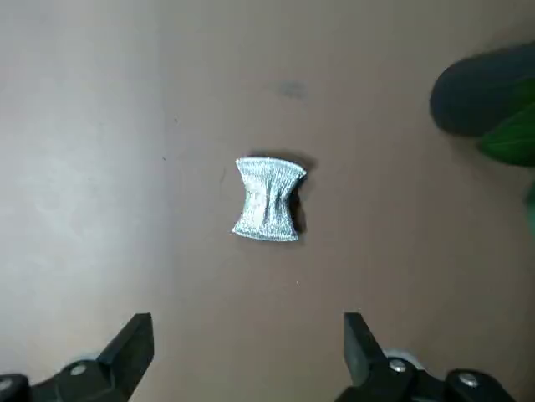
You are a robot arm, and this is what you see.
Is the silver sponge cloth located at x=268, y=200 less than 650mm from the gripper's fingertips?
yes
